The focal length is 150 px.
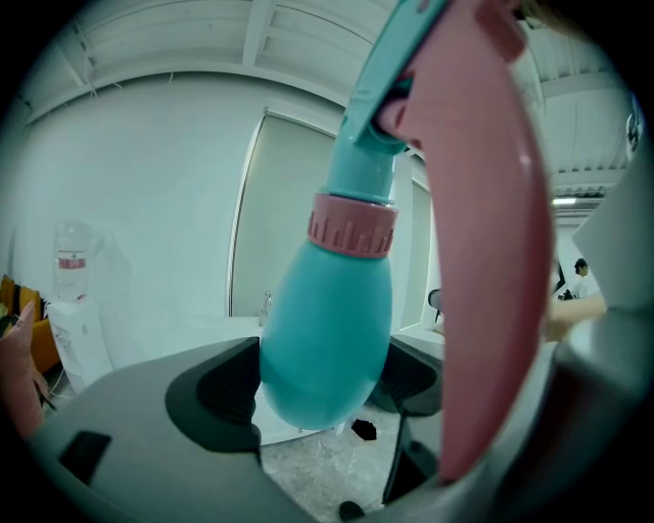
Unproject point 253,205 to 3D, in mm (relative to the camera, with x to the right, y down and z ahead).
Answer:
(-546, -421, 1056)

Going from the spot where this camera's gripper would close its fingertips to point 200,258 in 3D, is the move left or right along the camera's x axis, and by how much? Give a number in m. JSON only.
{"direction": "left", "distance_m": 0.801}

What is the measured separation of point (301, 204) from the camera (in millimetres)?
1224

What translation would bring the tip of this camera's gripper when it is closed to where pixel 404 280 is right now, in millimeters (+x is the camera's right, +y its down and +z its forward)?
(928, 172, 1634)

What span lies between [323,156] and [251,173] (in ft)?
2.218

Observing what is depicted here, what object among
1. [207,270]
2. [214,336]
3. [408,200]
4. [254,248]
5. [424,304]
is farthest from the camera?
[424,304]

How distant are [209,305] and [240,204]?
73.0cm

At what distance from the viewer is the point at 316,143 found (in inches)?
48.75

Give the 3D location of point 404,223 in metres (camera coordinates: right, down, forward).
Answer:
(0.909, -0.455, 1.673)

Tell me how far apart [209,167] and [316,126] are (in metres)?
1.018

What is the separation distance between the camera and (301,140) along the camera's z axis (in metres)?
1.174

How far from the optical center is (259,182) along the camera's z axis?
1057 millimetres

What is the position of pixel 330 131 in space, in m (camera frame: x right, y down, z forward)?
(0.037, -1.280, 1.242)

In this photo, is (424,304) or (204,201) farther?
(424,304)

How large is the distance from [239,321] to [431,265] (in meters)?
2.487

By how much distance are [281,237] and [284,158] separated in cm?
67.6

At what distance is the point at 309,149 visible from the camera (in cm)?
121.5

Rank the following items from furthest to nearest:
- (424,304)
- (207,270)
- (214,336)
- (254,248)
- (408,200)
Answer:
(424,304), (408,200), (254,248), (207,270), (214,336)

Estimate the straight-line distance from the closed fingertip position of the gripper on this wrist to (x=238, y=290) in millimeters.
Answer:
1150

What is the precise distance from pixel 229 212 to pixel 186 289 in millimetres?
570

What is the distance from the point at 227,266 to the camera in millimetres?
899

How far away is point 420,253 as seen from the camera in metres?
1.993

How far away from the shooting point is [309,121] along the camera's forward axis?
114.0cm

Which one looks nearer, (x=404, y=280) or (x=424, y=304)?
(x=404, y=280)

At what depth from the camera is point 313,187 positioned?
1.260 m

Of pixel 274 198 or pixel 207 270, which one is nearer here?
pixel 207 270

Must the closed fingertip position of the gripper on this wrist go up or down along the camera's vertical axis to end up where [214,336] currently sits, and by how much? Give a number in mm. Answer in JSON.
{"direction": "down", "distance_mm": 361}
